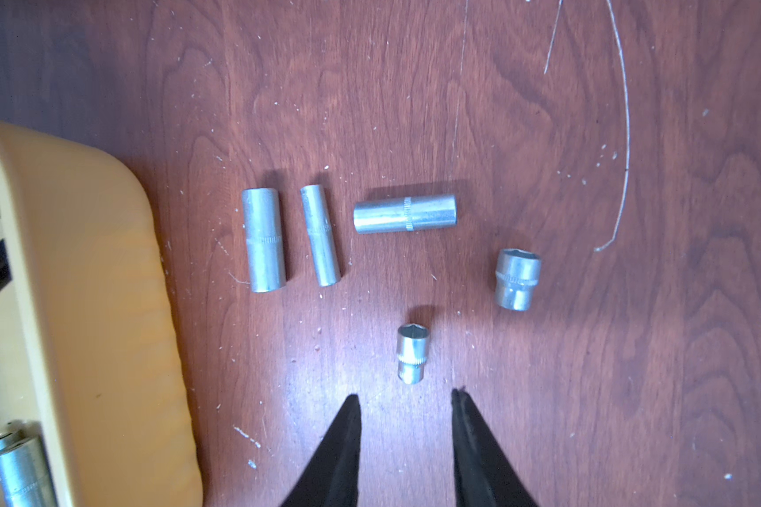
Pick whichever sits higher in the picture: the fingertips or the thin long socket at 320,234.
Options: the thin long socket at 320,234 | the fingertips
the thin long socket at 320,234
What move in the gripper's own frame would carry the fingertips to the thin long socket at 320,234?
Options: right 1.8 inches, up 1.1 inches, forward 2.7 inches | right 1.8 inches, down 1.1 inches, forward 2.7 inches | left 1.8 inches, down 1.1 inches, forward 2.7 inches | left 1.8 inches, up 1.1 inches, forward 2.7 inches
left 1.8 inches, up 1.1 inches, forward 2.7 inches
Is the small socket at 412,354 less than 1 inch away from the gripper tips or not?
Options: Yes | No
No
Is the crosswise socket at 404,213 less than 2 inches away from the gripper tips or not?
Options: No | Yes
No
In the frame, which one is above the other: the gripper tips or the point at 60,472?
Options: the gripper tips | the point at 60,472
the gripper tips
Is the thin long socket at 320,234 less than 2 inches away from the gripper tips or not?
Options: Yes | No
No
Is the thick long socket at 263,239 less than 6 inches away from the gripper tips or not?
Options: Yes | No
Yes
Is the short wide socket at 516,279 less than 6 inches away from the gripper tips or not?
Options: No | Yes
Yes
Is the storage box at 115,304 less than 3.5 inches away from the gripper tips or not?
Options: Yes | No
No
